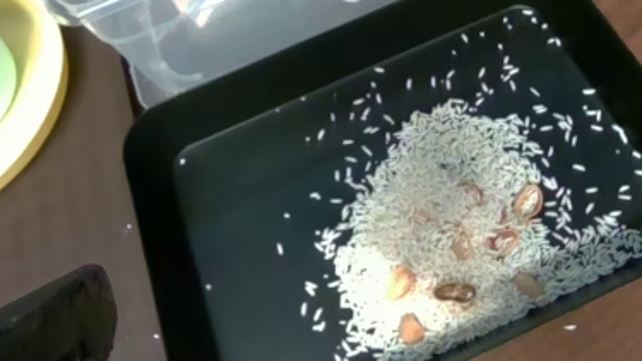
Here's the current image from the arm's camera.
<question>How much farther forward along the approach axis is the black tray at pixel (223,165) than the fingertips? Measure in inches. Reply in plain English.</question>
<answer>About 8.4 inches along the axis.</answer>
<question>The black tray at pixel (223,165) is to the right of the end effector, true?</question>
<answer>nope</answer>
